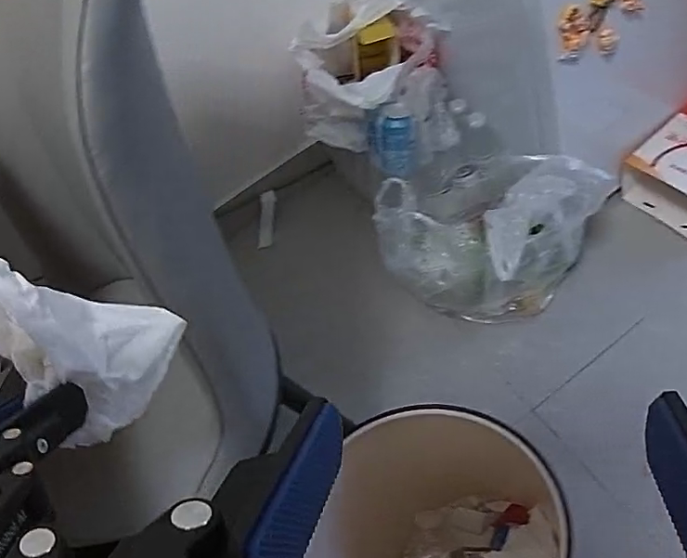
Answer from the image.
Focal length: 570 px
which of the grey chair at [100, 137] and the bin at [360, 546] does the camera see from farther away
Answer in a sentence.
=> Of the two, the grey chair at [100, 137] and the bin at [360, 546], the farther is the bin.
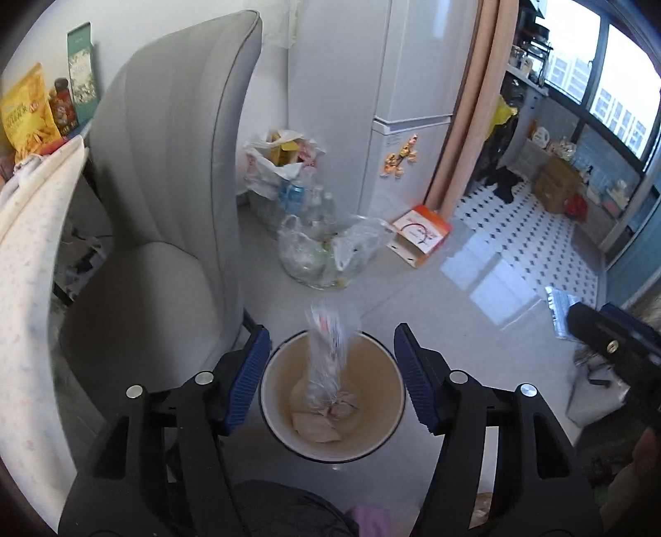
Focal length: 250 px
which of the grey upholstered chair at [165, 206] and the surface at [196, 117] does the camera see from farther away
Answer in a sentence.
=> Of the two, the grey upholstered chair at [165, 206] and the surface at [196, 117], the farther is the grey upholstered chair at [165, 206].
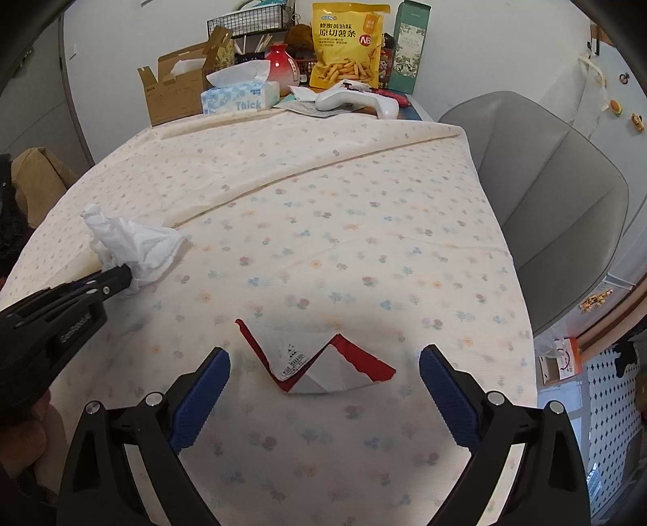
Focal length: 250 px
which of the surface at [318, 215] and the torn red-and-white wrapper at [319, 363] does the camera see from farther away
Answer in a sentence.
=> Of the two, the surface at [318, 215] and the torn red-and-white wrapper at [319, 363], the farther is the surface at [318, 215].
